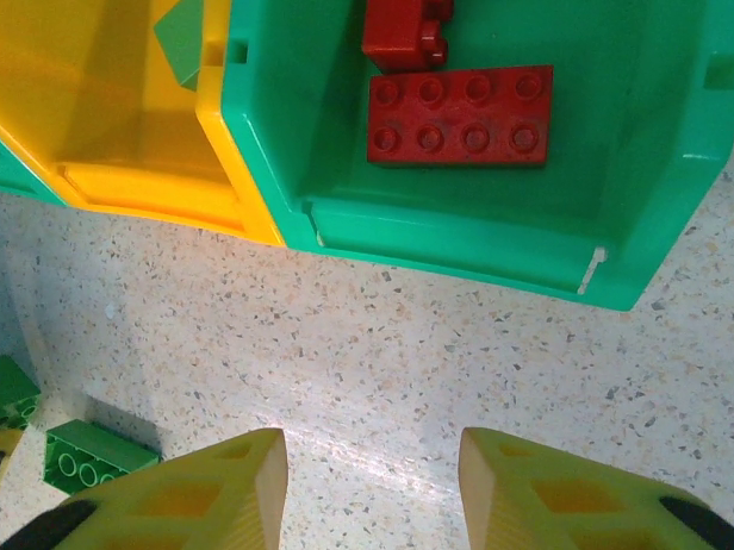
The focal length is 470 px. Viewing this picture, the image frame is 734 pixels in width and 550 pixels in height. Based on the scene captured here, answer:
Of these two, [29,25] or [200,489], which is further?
[29,25]

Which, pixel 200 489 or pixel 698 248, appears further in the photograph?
pixel 698 248

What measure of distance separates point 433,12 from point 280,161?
0.079m

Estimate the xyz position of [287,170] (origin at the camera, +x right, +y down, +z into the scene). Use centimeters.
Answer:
(-2.5, -3.3, 14.8)

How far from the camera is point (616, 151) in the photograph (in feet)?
0.535

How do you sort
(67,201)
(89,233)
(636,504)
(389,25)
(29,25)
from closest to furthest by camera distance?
(636,504)
(389,25)
(29,25)
(67,201)
(89,233)

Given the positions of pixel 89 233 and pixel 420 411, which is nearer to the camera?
pixel 420 411

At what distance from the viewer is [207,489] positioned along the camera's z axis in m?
0.069

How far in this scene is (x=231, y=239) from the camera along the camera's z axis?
0.229 m

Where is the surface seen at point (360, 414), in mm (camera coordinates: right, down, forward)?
(-3, 64, 211)

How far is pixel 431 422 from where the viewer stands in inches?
7.86

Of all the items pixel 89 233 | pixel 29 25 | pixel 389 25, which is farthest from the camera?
pixel 89 233

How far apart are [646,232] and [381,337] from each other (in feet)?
0.381

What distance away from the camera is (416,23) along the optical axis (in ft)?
0.506

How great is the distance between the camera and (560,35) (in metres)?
0.167

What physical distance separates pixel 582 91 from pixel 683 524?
151 mm

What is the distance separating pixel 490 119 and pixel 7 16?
0.597ft

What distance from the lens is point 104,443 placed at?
254mm

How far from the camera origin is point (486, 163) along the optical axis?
0.162 metres

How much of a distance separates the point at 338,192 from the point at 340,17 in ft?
0.195

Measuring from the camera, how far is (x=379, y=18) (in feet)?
0.516

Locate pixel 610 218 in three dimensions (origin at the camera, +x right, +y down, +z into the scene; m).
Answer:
(0.081, -0.019, 0.154)

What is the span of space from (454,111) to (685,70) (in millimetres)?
75
